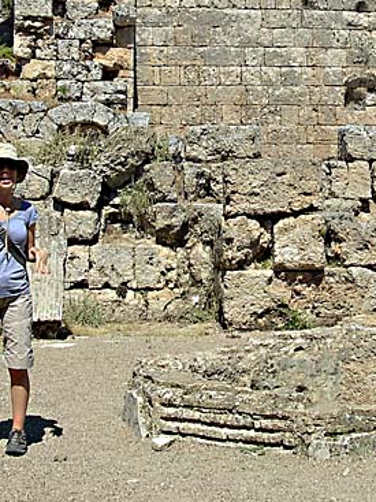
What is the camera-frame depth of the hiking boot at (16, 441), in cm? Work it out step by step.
Edge pixels: (16, 429), (16, 456)
Real size across the line of sight ≈ 15.2 cm
Size in pixels = 456 - 429 = 27 px
Focal length ≈ 910 px
Distance from the camera = focal length · real size / size in pixels = 910 · 15.2 / 27 = 512.3 cm
